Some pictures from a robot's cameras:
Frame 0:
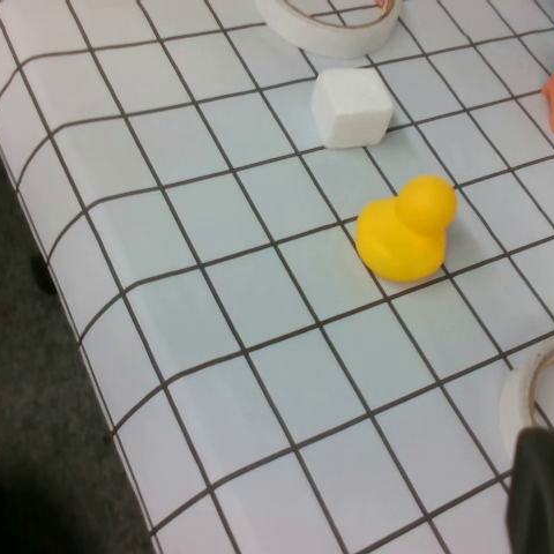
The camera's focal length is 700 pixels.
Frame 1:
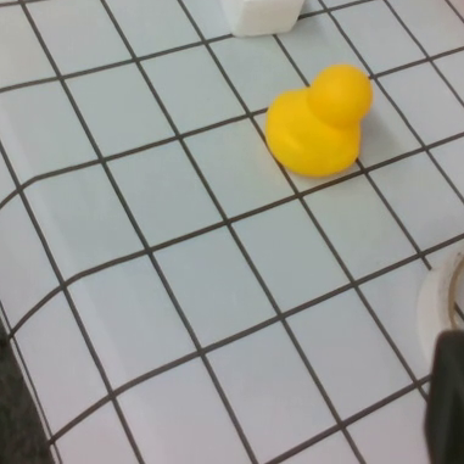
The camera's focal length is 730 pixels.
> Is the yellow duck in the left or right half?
Right.
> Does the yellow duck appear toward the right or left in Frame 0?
Right.
